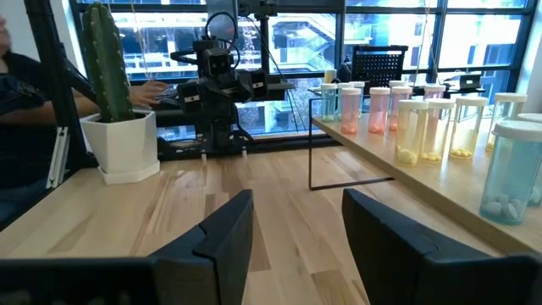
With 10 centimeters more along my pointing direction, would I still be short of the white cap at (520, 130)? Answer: Nope
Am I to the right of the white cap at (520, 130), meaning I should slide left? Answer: Nope
